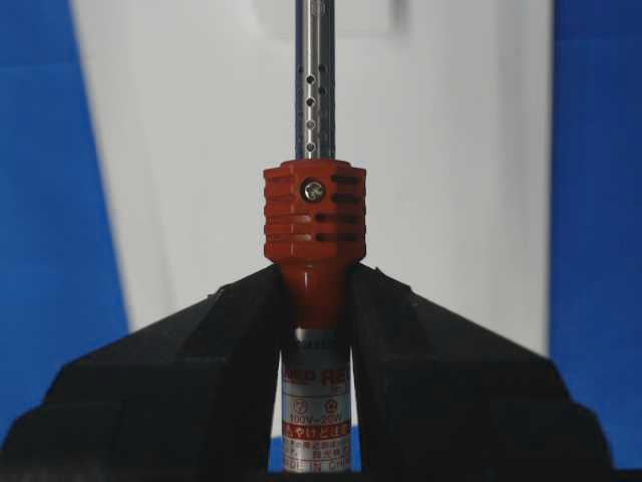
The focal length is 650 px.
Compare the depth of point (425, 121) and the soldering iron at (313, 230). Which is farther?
point (425, 121)

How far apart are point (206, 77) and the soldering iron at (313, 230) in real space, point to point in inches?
about 7.1 inches

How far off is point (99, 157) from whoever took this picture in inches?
about 12.1 inches

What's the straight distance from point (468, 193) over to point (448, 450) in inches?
about 11.2 inches

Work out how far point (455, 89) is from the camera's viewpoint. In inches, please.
about 12.8 inches

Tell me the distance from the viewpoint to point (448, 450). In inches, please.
about 2.8 inches

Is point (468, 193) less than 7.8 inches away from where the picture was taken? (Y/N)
N

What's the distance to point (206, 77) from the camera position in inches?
about 11.9 inches

